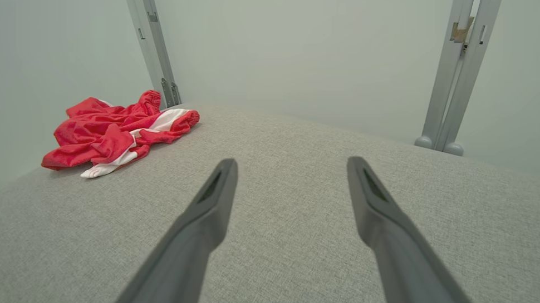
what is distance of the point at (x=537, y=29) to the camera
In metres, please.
0.443 metres

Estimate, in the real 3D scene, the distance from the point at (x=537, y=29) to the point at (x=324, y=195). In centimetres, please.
51.1 centimetres

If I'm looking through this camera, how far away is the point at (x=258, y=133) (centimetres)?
45.3 centimetres

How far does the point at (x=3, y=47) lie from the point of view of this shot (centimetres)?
67.5 centimetres

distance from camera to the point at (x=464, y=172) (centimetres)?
33.6 centimetres

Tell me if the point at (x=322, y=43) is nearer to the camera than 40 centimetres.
No

